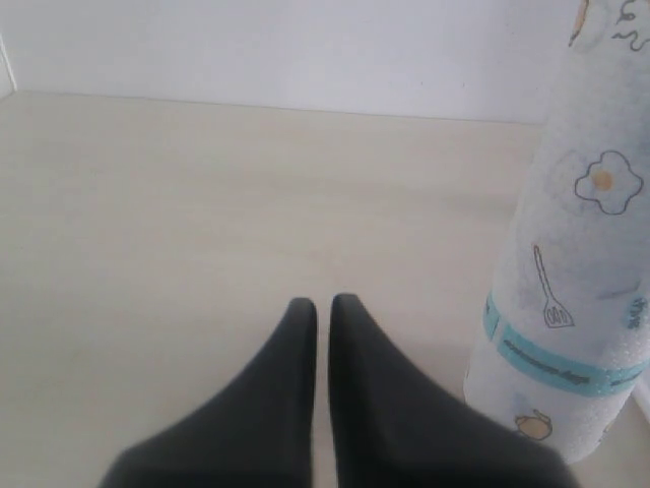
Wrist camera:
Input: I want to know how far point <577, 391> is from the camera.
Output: About 24.3cm
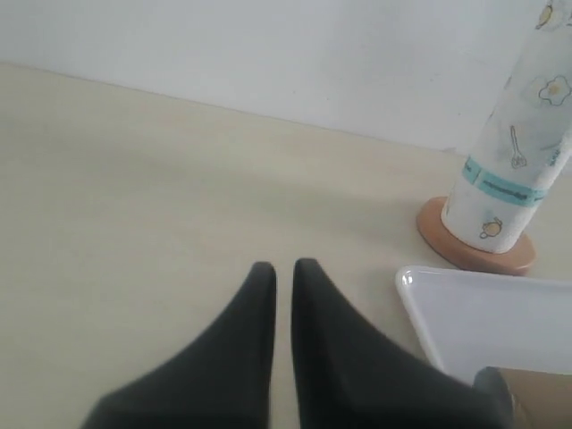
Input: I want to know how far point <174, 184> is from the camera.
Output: About 47.5cm
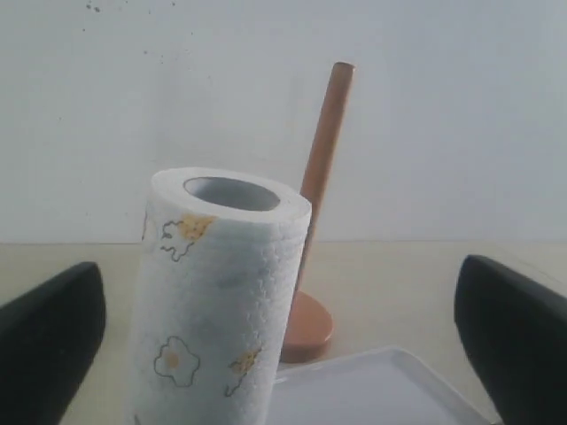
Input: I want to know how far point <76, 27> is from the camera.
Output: About 52.7cm
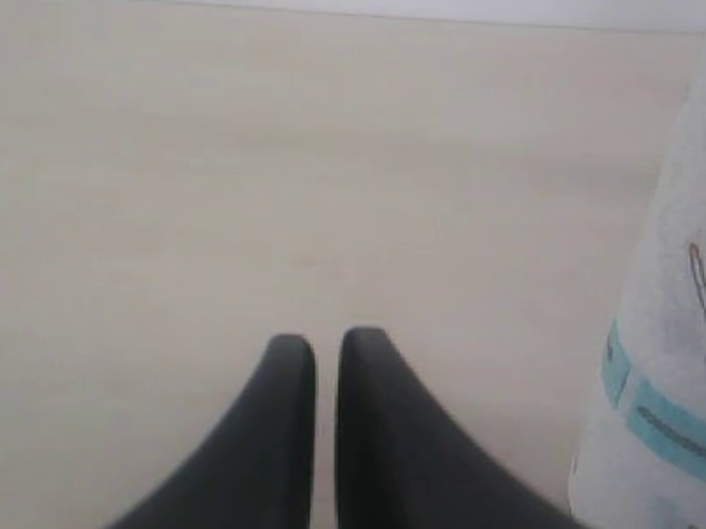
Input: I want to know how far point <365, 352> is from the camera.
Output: About 10.9cm
